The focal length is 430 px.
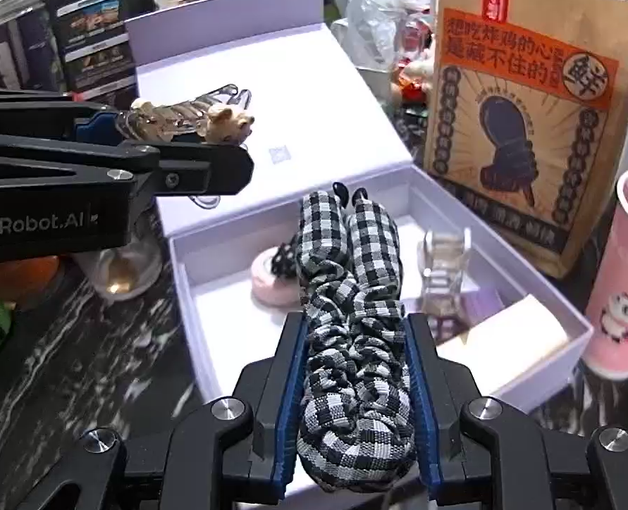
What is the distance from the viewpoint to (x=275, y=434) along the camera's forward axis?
77 mm

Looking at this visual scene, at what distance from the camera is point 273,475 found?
7.1 centimetres

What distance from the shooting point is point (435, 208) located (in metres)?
0.361

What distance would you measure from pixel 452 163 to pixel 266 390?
0.312 metres

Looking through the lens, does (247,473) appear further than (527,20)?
No

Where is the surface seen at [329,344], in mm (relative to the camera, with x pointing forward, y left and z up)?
(110, -4, -23)

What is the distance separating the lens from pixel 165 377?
306mm

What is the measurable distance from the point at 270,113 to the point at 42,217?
330 mm

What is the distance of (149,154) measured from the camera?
0.120m

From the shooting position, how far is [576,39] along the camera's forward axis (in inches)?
8.43

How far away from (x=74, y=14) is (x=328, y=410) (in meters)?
0.489

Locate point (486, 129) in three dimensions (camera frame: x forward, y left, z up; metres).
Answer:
(0.310, -0.135, 0.097)

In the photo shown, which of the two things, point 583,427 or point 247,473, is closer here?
point 247,473

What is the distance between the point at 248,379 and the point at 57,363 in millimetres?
311

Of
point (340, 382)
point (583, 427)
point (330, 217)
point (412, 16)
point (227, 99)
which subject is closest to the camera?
point (340, 382)

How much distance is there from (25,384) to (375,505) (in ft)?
0.963

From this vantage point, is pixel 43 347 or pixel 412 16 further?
pixel 412 16

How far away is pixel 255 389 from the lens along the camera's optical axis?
9.1 centimetres

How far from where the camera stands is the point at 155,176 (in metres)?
0.126

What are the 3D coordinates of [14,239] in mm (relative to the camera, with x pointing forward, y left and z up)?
(81, 68, 1)

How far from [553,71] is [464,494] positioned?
0.909 ft

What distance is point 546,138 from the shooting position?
275mm

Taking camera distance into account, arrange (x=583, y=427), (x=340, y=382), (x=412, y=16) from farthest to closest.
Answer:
(x=412, y=16) → (x=583, y=427) → (x=340, y=382)
